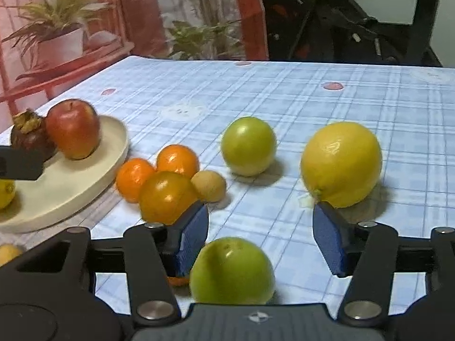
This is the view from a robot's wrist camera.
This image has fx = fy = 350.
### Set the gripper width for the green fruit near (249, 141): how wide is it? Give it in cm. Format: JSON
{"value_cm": 4.5}

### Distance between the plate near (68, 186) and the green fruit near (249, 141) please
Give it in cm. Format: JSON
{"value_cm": 19.0}

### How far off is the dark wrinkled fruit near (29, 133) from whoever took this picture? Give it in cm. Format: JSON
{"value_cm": 32.9}

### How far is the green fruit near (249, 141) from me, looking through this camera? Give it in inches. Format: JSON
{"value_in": 11.0}

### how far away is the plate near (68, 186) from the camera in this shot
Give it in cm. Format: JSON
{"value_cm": 30.9}

